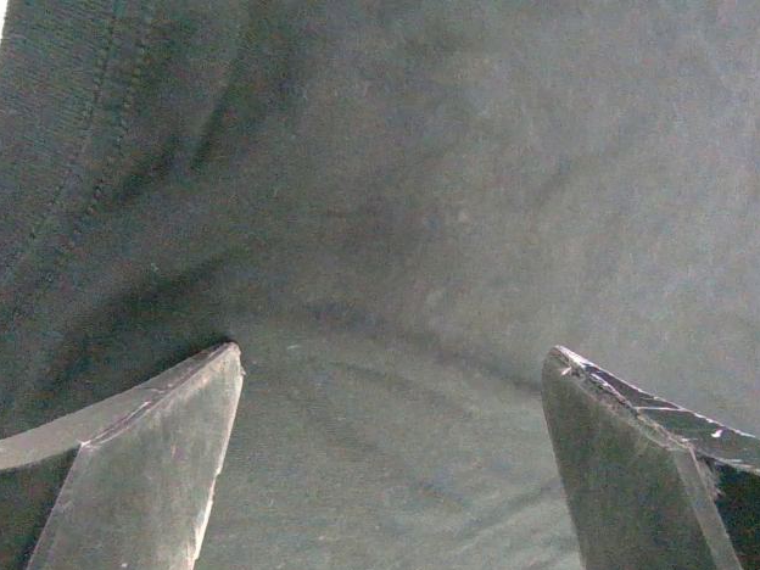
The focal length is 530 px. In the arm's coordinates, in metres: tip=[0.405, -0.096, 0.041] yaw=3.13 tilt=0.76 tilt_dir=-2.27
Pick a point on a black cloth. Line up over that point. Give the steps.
Black cloth: pixel (406, 191)
Spot straight below the gripper: (346, 333)
Gap right in the picture ~ 0.022 m
Gap up in the picture ~ 0.043 m
Picture right, in the arm's axes = (cos(yaw), sin(yaw)) = (cos(3.13), sin(3.13)) = (-1.000, 0.012)
Picture up, in the arm's axes = (-sin(yaw), cos(yaw)) = (-0.012, -1.000)
Move = gap right * picture right + gap up * picture up = 0.022 * (-1.000, 0.012) + 0.043 * (-0.012, -1.000) = (-0.023, -0.043) m
New position = tip + move = (0.405, -0.096) + (-0.023, -0.043) = (0.382, -0.139) m
Length of the move = sqrt((-0.023)**2 + (-0.043)**2) = 0.049 m
Lined up before the move (within 0.02 m)? 0.049 >= 0.02, so no
